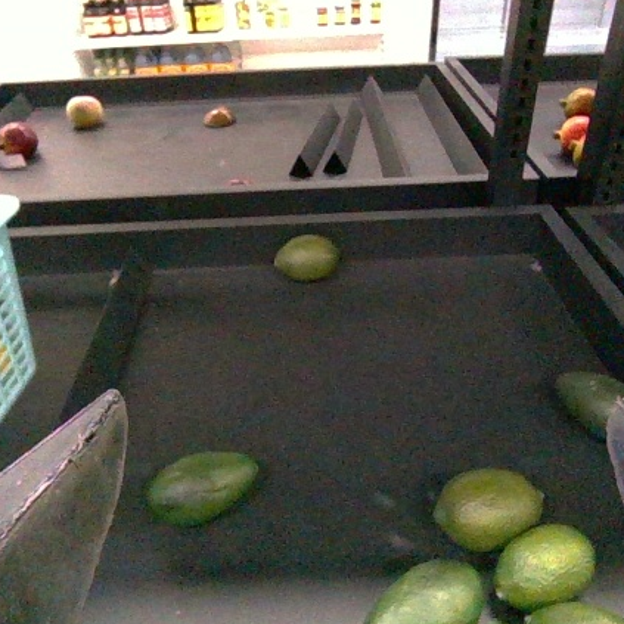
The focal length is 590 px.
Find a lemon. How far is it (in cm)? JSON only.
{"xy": [484, 506], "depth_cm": 47.5}
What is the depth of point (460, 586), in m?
0.412
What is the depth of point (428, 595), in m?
0.405
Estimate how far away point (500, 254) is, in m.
0.905
